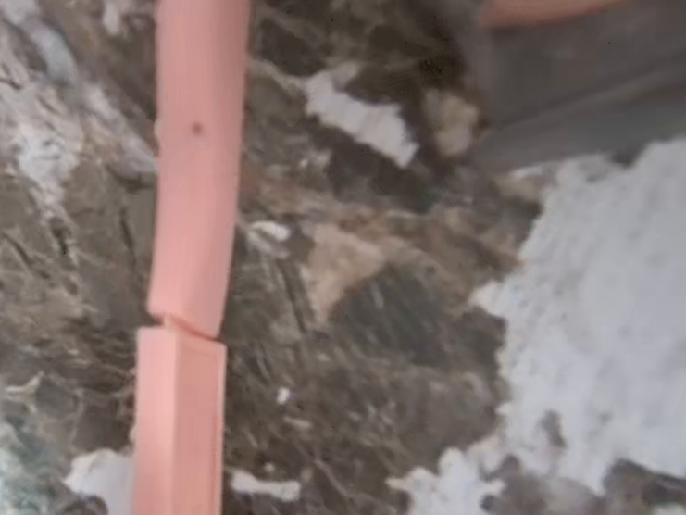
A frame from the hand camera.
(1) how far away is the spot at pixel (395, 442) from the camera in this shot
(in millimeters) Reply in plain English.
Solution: The camera is separated from the spot at pixel (395, 442) by 112 millimeters.
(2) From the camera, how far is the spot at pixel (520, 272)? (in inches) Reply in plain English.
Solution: In camera coordinates, the spot at pixel (520, 272) has a depth of 4.7 inches.
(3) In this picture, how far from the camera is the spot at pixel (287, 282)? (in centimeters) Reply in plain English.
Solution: The camera is separated from the spot at pixel (287, 282) by 10.7 centimeters.
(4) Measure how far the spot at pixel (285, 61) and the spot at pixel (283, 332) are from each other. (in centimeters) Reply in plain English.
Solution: The vector from the spot at pixel (285, 61) to the spot at pixel (283, 332) has a length of 4.2 centimeters.
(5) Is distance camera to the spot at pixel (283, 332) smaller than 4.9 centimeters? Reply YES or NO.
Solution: NO
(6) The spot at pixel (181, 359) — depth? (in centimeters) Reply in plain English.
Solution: From where the picture was taken, the spot at pixel (181, 359) is about 9.4 centimeters away.
